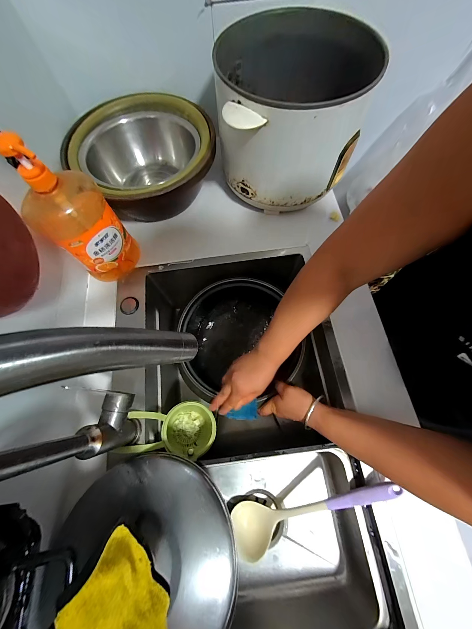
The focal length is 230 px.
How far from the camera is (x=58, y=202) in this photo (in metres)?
0.35

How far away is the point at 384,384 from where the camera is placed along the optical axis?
412 mm

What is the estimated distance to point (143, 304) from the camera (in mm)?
498

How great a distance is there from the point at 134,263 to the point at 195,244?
14.4 cm

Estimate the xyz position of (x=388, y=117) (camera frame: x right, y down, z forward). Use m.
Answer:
(0.449, -0.580, 0.669)

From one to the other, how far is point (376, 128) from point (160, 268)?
2.563 ft

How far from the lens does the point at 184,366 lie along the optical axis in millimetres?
484

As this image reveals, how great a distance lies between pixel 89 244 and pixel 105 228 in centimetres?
3.9

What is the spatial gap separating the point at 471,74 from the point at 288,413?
97.1cm

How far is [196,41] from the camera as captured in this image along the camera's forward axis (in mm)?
503

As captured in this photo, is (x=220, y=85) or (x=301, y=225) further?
(x=301, y=225)

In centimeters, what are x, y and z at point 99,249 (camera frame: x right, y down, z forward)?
(-25.1, -11.9, 41.8)

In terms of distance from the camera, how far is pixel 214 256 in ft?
1.71

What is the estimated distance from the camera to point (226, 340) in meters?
0.63

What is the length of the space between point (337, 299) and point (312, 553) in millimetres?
460

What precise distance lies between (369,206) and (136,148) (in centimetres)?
56.1

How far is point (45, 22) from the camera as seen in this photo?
0.44 meters

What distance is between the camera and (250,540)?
40.3 centimetres

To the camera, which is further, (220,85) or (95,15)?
(95,15)

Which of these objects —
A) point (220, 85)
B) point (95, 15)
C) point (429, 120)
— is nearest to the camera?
point (220, 85)

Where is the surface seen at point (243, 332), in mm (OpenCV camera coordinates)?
(20, 52, 642)

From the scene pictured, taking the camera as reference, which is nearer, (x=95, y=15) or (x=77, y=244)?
(x=77, y=244)

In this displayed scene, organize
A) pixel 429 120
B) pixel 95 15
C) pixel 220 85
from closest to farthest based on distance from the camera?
1. pixel 220 85
2. pixel 95 15
3. pixel 429 120
